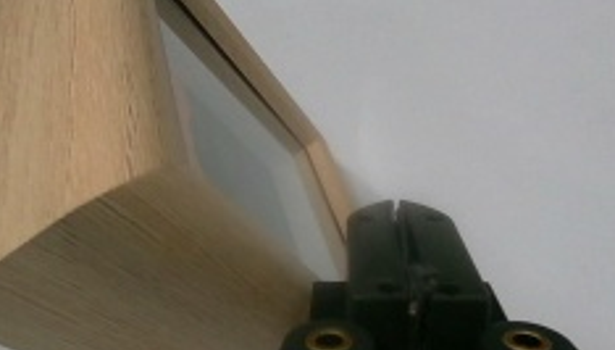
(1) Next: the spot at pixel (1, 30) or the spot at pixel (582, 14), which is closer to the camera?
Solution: the spot at pixel (1, 30)
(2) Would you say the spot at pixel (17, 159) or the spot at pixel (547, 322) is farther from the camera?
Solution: the spot at pixel (547, 322)
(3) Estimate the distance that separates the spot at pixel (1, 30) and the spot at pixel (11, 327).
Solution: 4.1 cm
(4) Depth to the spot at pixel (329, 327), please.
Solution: 7.4 cm
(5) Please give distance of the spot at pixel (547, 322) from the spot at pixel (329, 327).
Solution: 12.3 cm
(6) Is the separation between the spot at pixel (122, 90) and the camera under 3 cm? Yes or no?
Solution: no
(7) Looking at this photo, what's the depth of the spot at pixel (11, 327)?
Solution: 6.7 cm
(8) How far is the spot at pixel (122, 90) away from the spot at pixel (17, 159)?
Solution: 1.9 cm
